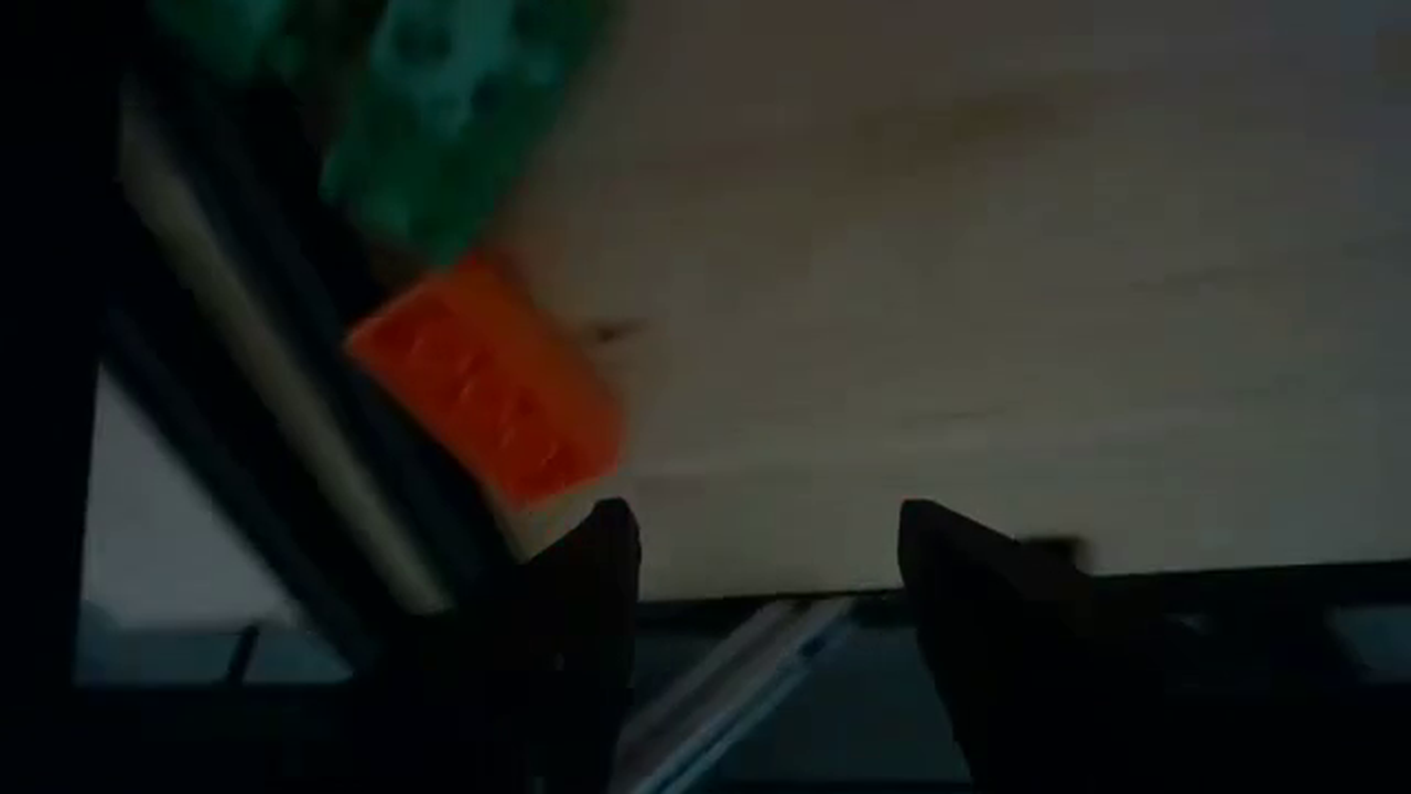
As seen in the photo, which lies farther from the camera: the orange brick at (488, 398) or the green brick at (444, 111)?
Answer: The orange brick.
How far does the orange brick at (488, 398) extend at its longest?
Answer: ~2.5 inches.
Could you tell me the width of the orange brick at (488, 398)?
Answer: ~1.7 inches.
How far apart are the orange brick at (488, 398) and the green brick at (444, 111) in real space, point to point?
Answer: ~2.7 inches.
